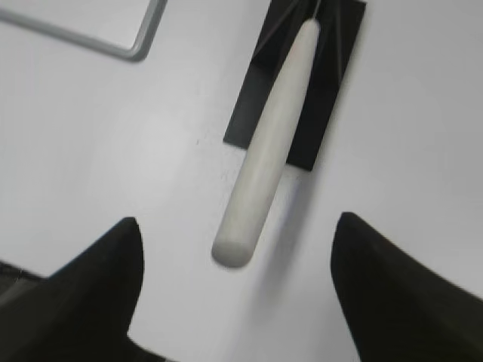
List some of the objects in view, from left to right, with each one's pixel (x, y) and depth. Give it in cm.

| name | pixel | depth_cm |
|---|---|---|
| black plastic holder | [247, 102] | 31.1 |
| white handled utensil | [252, 196] | 15.9 |

